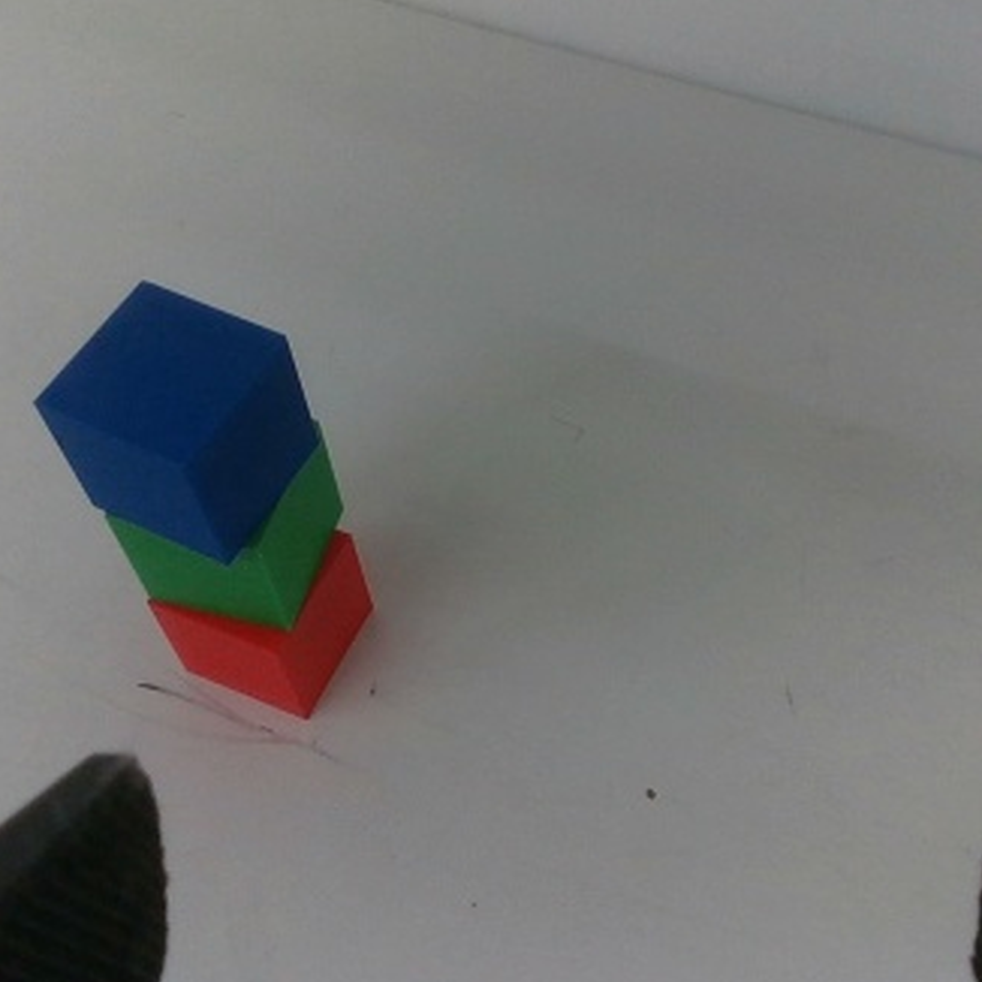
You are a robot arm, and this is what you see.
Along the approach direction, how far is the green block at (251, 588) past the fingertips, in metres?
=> It's 0.282 m.
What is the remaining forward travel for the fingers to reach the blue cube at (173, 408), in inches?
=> Something like 9.6 in.
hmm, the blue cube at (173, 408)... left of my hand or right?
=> Left, I think.
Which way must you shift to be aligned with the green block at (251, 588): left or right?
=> Left, I think.
